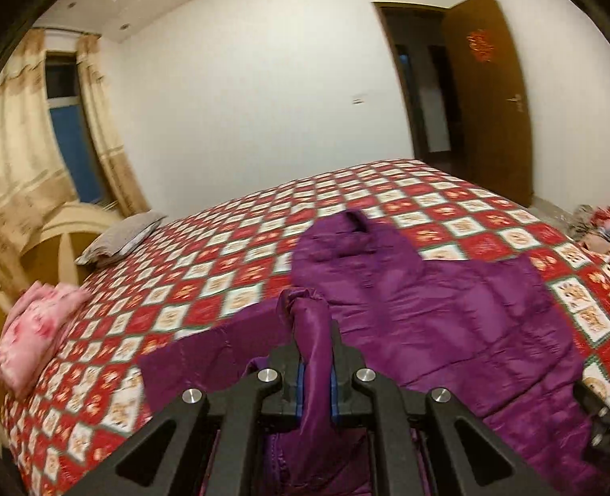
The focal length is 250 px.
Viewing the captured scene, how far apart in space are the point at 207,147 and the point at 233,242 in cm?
160.3

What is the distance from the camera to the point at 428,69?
2.899 metres

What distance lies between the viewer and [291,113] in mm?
1883

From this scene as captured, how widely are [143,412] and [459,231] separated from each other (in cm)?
68.3

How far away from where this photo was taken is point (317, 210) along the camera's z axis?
31.01 inches

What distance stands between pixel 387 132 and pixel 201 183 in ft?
5.734

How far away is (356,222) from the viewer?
0.506m

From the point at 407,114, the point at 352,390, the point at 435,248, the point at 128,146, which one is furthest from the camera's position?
the point at 407,114

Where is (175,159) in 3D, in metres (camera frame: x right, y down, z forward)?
(-1.188, -0.827, 1.934)

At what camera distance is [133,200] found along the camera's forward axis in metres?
1.558

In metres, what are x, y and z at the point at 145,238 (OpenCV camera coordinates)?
(-0.961, -0.071, 1.259)

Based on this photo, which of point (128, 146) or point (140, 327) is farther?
point (128, 146)

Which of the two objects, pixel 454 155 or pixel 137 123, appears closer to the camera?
pixel 137 123

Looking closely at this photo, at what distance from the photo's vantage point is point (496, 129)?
5.289 ft

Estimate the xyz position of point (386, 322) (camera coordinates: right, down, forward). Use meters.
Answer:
(0.106, 0.096, 0.298)

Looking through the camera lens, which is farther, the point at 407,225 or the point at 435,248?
the point at 407,225

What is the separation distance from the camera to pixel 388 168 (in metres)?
1.032

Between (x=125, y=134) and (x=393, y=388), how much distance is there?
241.9 centimetres

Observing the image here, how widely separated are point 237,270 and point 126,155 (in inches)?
69.84

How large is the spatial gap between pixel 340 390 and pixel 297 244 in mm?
424

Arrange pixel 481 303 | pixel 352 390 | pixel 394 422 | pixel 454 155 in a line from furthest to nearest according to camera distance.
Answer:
pixel 454 155
pixel 481 303
pixel 352 390
pixel 394 422

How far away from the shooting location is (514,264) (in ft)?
0.853

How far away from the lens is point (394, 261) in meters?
0.391
